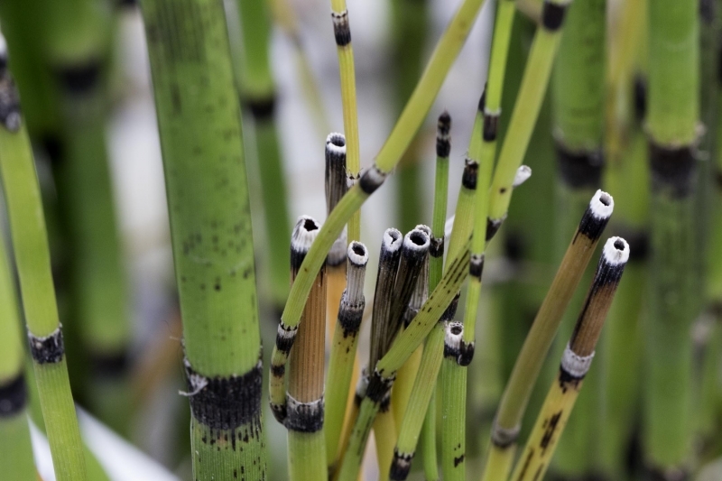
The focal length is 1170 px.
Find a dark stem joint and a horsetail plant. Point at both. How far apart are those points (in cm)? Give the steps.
Dark stem joint: at (225, 397), depth ≈ 15.6 cm
Horsetail plant: at (345, 349), depth ≈ 16.5 cm
Offset across the image ≈ 1.7 cm
Depth offset = 16.5 - 15.6 = 0.9 cm
Distance = √(offset across the image² + depth offset²) = √(1.7² + 0.9²) = 1.9 cm
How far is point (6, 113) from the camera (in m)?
0.136
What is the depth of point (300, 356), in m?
0.161
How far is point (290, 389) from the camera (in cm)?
16.4
